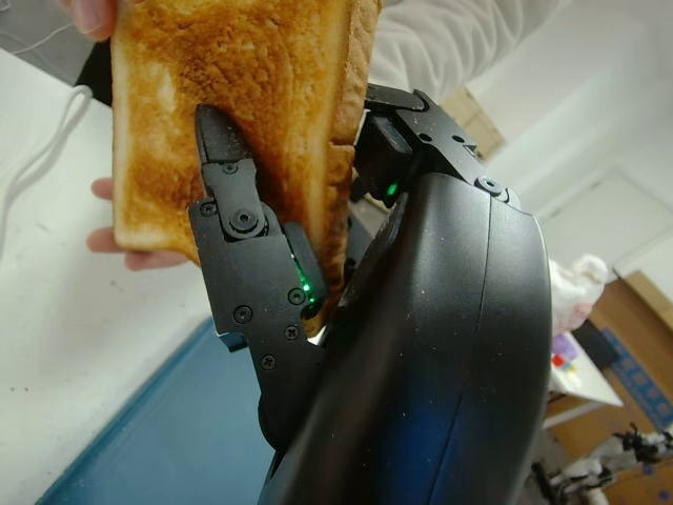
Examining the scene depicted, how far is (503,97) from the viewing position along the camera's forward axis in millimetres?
2704

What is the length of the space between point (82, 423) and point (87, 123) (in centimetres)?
31.6

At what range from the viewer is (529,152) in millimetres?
3004

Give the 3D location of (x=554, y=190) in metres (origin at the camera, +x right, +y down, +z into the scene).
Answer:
(2.422, -0.593, 3.313)

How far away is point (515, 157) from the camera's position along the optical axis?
3.021m

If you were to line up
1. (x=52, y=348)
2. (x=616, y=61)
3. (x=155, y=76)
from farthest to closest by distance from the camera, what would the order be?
(x=616, y=61) > (x=52, y=348) > (x=155, y=76)

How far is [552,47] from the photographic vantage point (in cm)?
252.5

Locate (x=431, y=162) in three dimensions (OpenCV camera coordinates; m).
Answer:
(0.032, -0.025, 0.094)

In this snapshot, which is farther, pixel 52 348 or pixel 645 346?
pixel 645 346

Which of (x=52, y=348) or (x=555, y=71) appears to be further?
(x=555, y=71)

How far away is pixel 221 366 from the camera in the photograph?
0.859ft

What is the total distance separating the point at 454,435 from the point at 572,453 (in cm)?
409.5

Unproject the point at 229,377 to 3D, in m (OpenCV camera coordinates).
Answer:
(-0.078, 0.107, 0.259)

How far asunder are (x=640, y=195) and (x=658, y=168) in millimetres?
281

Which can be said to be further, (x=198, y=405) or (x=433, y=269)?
(x=198, y=405)

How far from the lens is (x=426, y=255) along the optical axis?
63 mm

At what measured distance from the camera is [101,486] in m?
0.178

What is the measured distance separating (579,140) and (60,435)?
3.980m

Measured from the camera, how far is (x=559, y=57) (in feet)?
8.393

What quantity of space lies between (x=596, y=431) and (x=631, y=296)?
4.275 ft

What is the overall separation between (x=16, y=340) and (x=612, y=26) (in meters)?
3.812

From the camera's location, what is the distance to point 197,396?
23.7cm

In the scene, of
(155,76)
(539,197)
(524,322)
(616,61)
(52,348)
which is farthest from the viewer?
(539,197)
